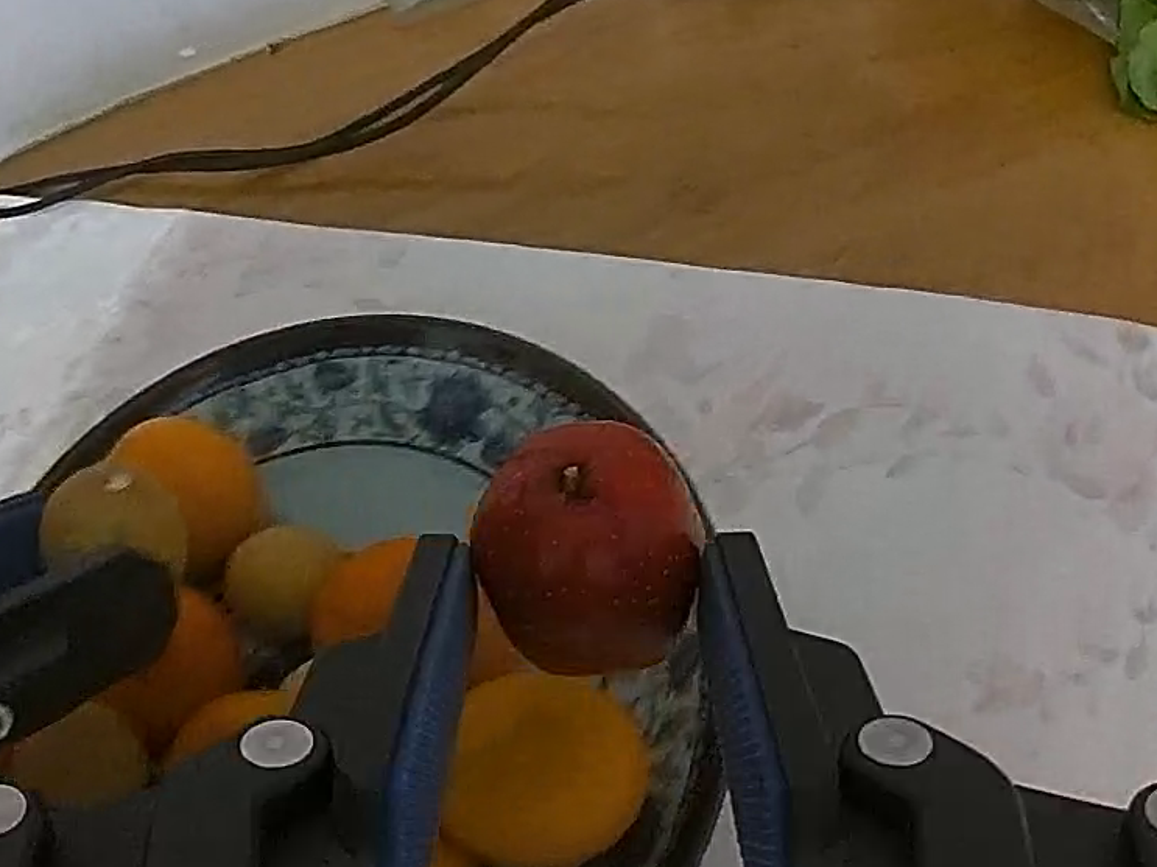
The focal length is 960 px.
Measured from the camera, the closer of the blue-patterned plate and the red apple is the red apple.
The breadth of the red apple is about 0.028 meters.
